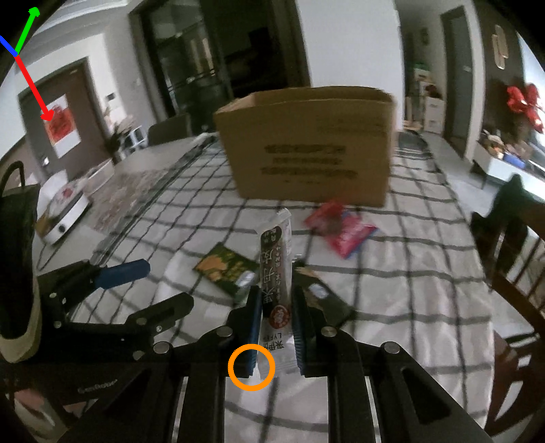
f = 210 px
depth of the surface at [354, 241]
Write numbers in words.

Twenty-two centimetres.

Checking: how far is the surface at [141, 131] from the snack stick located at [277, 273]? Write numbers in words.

Two hundred forty-eight centimetres.

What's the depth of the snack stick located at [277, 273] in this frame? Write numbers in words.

Twelve centimetres.

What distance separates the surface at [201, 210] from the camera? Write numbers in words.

Thirty-four centimetres.

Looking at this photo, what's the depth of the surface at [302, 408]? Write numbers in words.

Twelve centimetres.

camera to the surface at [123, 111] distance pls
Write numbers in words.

One hundred sixty-two centimetres.

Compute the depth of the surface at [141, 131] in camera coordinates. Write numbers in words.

One hundred seventy-five centimetres.

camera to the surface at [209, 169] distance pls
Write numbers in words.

Forty-seven centimetres.

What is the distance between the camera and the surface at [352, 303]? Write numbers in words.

Nineteen centimetres.

